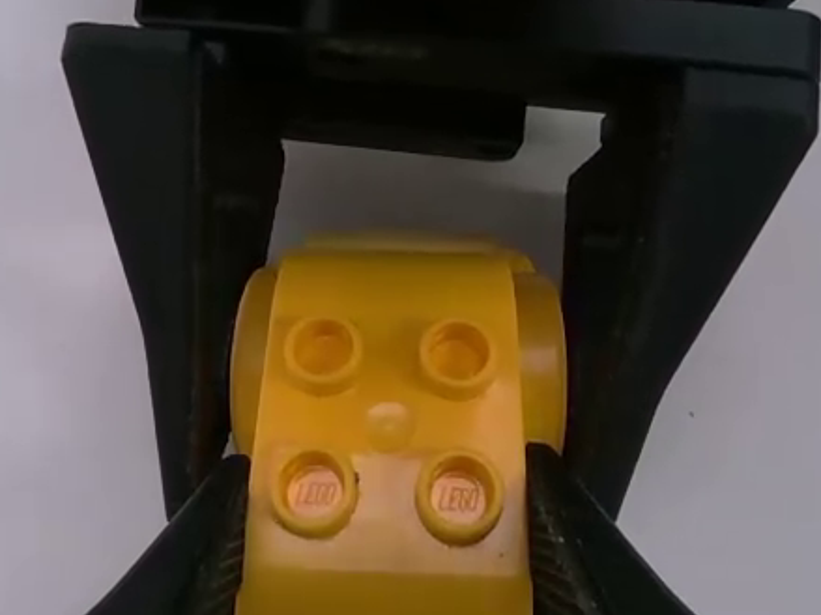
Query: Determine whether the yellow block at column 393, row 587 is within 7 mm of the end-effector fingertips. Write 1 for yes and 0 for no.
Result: 0
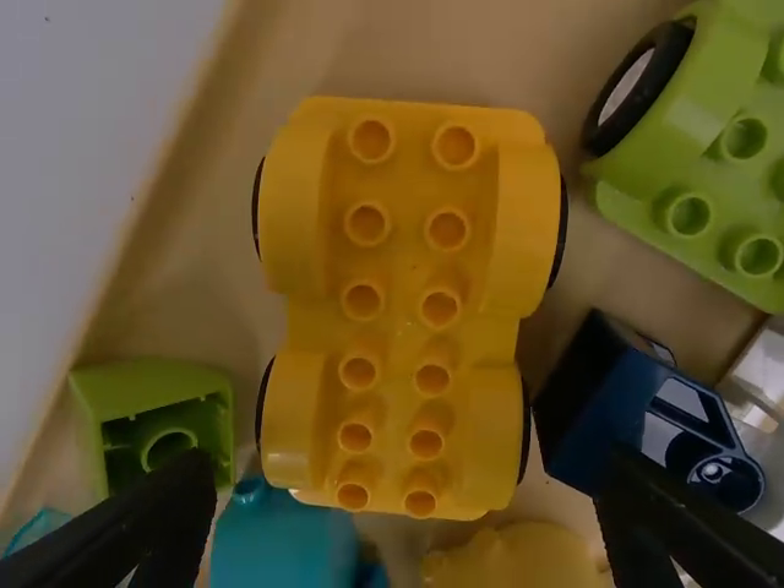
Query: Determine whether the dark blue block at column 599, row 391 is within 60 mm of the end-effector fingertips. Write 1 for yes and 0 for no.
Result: 1
